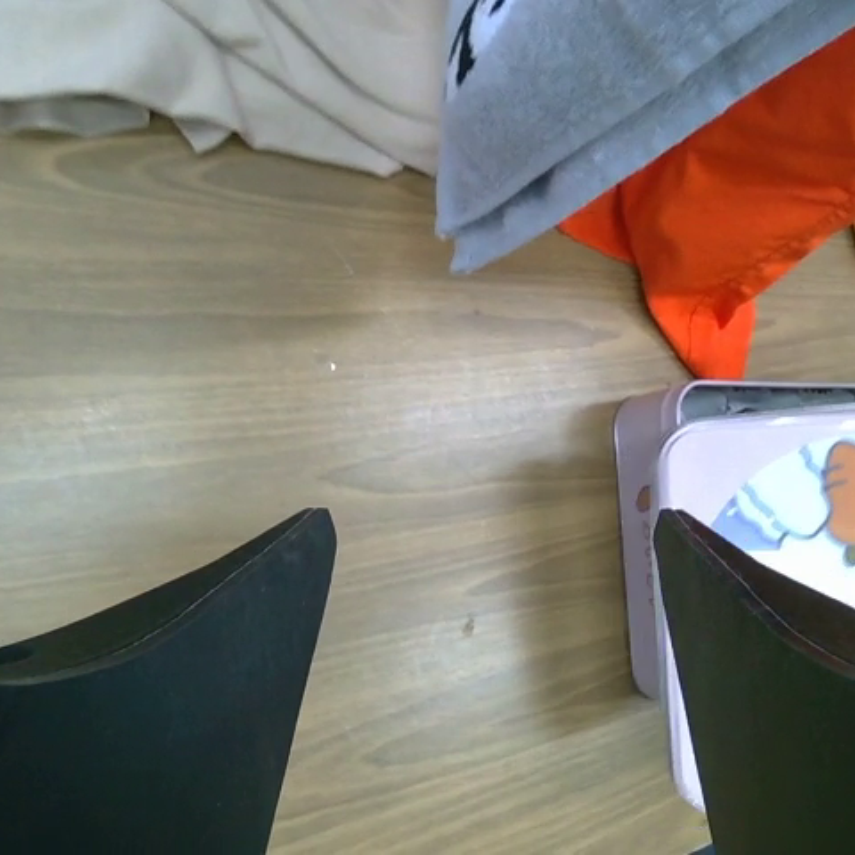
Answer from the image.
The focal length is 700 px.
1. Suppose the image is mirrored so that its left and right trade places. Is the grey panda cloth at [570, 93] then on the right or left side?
left
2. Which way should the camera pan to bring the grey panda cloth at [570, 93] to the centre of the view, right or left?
right
